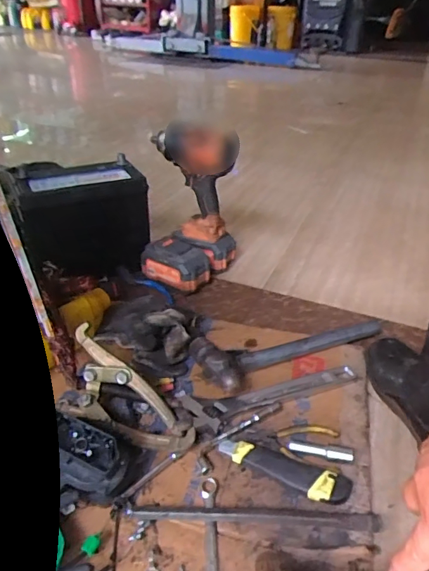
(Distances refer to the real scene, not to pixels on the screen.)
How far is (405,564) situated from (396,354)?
0.407 m

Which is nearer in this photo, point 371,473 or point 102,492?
point 102,492

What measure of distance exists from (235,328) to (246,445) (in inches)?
10.12

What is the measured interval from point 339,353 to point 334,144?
1279mm

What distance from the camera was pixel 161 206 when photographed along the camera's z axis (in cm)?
128.9

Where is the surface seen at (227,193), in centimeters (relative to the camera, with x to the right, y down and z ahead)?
(3.7, -26.9, 134.0)

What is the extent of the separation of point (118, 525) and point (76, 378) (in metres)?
0.204

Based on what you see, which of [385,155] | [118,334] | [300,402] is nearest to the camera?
[300,402]

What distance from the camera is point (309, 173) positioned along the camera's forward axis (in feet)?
5.023

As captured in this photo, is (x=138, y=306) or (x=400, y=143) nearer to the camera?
(x=138, y=306)

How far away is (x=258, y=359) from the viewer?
0.694 meters

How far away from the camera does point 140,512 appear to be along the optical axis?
0.507m

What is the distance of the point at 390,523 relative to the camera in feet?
1.738

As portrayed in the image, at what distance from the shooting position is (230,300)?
0.896 m

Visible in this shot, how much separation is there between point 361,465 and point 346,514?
73 millimetres

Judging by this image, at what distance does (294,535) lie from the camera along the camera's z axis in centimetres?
50.7

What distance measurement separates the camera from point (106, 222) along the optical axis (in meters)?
0.887

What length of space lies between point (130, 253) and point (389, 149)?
1.293m

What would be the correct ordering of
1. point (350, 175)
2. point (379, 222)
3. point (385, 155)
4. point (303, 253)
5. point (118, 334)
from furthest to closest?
1. point (385, 155)
2. point (350, 175)
3. point (379, 222)
4. point (303, 253)
5. point (118, 334)

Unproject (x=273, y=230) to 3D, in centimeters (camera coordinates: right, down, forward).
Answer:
(14.9, -14.0, 116.1)

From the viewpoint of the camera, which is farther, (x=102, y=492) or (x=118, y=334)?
(x=118, y=334)

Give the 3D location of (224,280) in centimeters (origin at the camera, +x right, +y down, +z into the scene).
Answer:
(2.1, -1.1, 95.0)

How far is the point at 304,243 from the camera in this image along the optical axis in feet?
3.631
